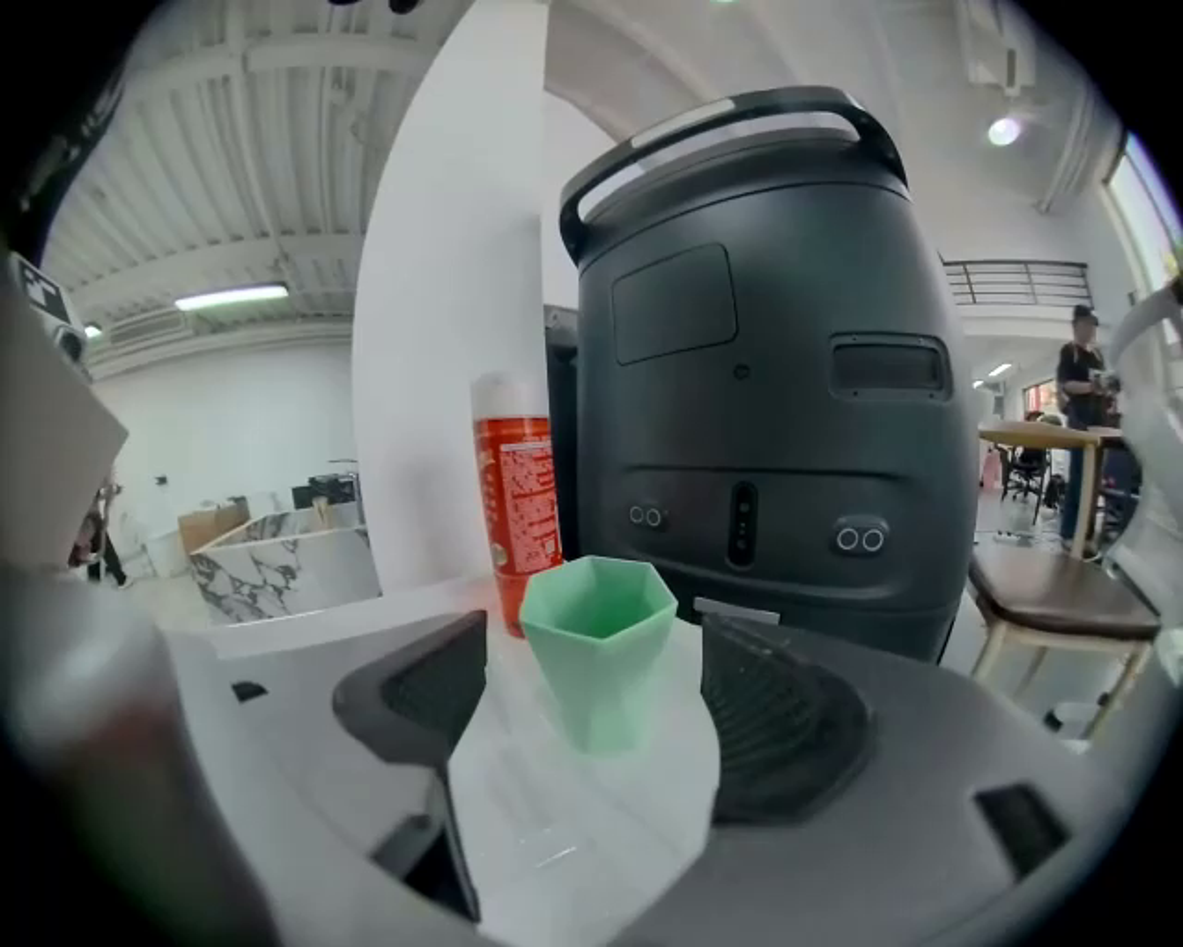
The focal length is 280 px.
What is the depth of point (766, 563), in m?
0.252
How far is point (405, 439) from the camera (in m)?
0.267
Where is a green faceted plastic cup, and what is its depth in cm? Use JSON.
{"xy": [597, 620], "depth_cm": 10.8}
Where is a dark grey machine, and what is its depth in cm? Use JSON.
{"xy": [769, 439], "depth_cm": 23.9}
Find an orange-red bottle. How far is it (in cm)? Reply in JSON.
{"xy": [511, 430], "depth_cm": 18.2}
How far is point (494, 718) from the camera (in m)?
0.130
